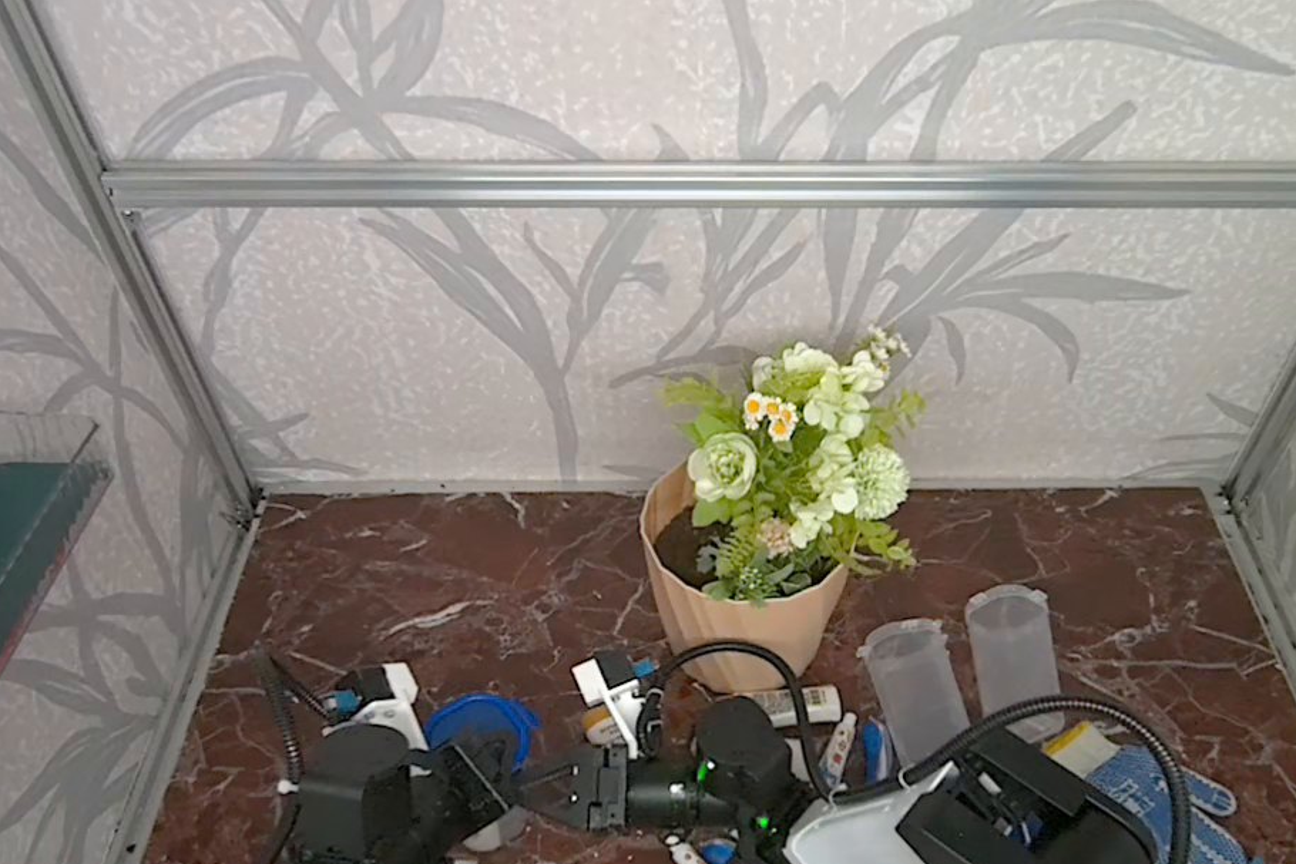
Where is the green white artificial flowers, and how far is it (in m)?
(793, 480), 0.859 m
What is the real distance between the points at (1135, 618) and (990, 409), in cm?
28.3
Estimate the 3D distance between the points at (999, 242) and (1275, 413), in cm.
39.6
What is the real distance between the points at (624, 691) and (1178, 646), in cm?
61.1
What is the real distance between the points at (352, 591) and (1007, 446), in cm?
76.7
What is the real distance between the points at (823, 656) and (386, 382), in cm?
56.7
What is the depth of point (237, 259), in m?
1.038
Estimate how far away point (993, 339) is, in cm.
112.5
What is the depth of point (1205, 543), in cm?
119.1
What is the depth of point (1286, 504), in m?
1.203
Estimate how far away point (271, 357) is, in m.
1.127
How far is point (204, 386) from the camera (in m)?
1.129
